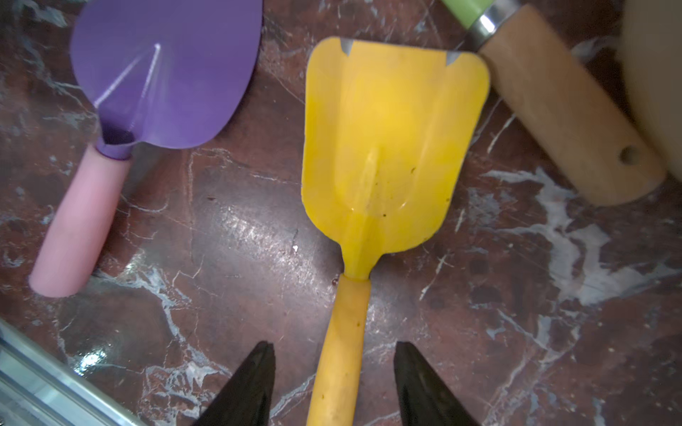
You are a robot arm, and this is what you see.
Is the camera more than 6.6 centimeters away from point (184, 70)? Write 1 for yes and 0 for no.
1

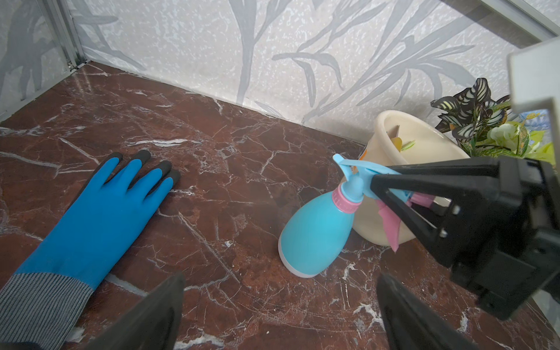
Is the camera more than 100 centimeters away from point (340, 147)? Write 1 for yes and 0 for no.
0

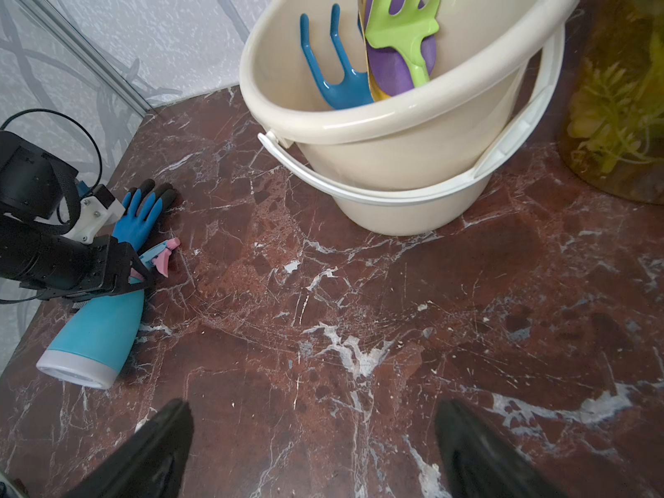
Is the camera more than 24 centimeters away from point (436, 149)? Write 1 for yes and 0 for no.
0

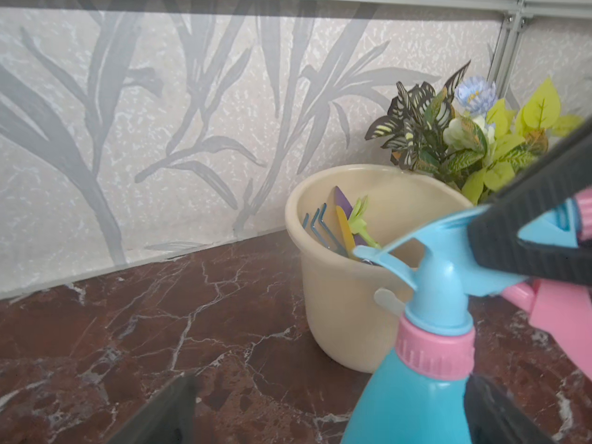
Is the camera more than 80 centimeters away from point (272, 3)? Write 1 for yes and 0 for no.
0

